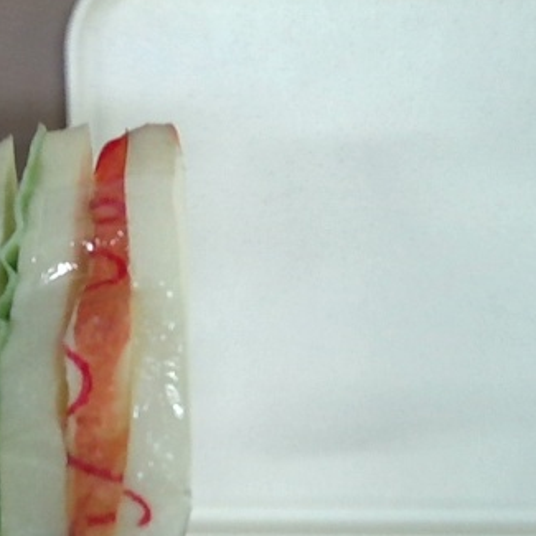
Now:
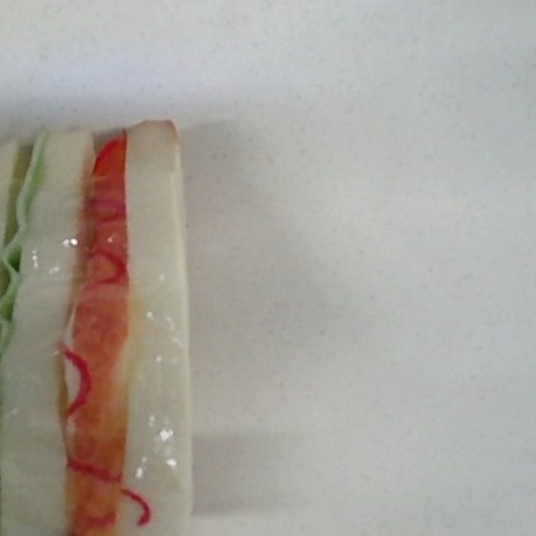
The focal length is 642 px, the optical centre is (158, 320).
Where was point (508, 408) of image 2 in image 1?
[457, 334]
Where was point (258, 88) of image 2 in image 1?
[318, 125]
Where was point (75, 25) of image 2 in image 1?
[212, 80]
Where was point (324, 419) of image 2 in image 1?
[340, 336]
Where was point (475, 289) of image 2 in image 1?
[440, 256]
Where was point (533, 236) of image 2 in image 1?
[477, 224]
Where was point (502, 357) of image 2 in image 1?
[454, 300]
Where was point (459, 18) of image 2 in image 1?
[440, 92]
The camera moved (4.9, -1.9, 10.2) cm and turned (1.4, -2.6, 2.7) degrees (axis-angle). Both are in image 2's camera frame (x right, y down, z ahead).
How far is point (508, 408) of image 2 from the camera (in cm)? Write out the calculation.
Same point in image 1: (457, 334)
Lens distortion: small
With the camera's turn undone = (457, 334) rotated by (-1.4, 2.6, -2.7) degrees = (494, 335)
Shift in y = 335 - 408 = -73 px
Pixels from centre = 335 - 320 = 15 px
Depth = (focal length * move down - pixels from centre * move ahead) / shift = (642 * (-1.9) - 15 * 10.2) / (-73) = (-1219.8 - 153) / (-73) = -1372.8 / (-73) = 18.8 cm
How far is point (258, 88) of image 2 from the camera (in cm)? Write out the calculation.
Same point in image 1: (318, 125)
Lens distortion: small
With the camera's turn undone = (318, 125) rotated by (-1.4, 2.6, -2.7) degrees = (339, 132)
Shift in x = 339 - 258 = 81 px
Pixels from centre = 339 - 158 = 181 px
Depth = (focal length * move right - pixels from centre * move ahead) / shift = (642 * 4.9 - 181 * 10.2) / 81 = (3145.8 - 1846.2) / 81 = 1299.6 / 81 = 16.0 cm
